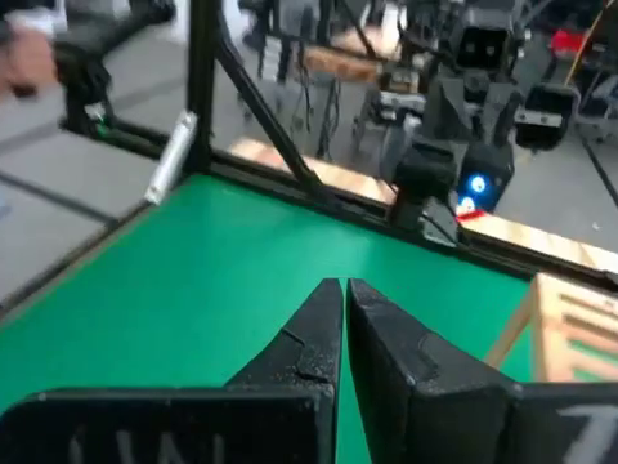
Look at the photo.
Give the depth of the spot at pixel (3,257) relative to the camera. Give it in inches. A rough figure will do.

I'd estimate 65 in.

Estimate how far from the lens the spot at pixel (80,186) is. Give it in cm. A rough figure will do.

The spot at pixel (80,186) sits about 215 cm away.

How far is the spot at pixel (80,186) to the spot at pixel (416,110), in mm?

approx 2137 mm

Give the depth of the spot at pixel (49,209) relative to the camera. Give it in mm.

I'd say 1956 mm.

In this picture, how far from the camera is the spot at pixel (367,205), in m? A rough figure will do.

0.72 m from the camera.

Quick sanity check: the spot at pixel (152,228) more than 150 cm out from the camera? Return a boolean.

False

